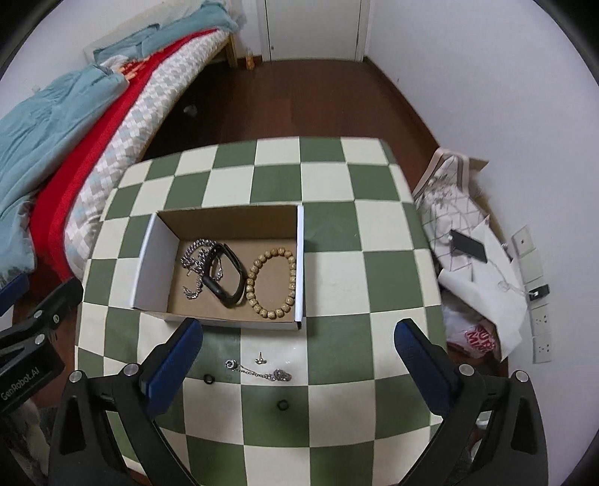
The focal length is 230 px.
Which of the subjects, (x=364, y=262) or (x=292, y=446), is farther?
(x=364, y=262)

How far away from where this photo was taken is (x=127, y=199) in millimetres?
332

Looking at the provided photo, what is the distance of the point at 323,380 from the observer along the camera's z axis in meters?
0.222

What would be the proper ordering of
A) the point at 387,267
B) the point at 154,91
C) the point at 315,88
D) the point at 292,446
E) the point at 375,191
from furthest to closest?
the point at 315,88 → the point at 154,91 → the point at 375,191 → the point at 387,267 → the point at 292,446

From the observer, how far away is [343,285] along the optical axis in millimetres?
265

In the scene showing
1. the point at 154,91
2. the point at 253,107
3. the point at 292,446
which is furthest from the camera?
the point at 253,107

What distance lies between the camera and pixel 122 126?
429 millimetres

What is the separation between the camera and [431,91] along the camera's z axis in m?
0.809

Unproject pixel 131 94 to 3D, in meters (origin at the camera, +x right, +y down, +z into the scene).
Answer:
(-0.556, -0.536, 0.477)

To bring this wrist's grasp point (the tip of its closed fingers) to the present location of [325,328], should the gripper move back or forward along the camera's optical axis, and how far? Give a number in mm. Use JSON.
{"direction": "forward", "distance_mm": 116}

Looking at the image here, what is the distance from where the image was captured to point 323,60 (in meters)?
1.509

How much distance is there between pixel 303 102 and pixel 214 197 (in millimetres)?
1161

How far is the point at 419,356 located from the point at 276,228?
8.45 inches

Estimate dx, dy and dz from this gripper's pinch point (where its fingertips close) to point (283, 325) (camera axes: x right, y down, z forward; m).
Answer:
(-0.014, 0.027, 0.071)

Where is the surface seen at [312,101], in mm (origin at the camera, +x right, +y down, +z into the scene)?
(88, -904, 1149)

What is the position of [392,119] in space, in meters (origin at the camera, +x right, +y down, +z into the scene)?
(0.550, -0.784, 1.094)

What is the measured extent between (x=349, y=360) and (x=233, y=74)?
2047mm

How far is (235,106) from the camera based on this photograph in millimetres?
1149

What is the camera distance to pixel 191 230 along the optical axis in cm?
27.0

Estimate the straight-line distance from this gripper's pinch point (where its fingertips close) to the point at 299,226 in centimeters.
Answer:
10.8

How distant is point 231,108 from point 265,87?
0.327 m

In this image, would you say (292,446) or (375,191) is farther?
(375,191)

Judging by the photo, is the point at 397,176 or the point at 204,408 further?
the point at 397,176

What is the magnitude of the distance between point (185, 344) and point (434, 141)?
4.159 ft

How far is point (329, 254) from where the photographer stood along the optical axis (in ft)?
0.922

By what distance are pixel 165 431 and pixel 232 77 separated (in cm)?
203.5

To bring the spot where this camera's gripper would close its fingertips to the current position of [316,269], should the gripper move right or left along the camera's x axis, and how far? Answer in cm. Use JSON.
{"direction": "right", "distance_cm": 2.2}
